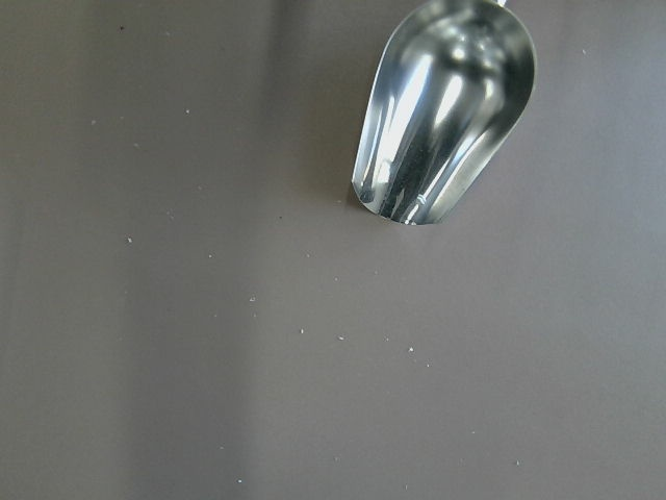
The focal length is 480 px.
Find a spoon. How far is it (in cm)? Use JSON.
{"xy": [454, 83], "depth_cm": 31.2}
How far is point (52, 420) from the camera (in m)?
0.35
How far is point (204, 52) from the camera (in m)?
0.33
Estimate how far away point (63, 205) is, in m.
0.34
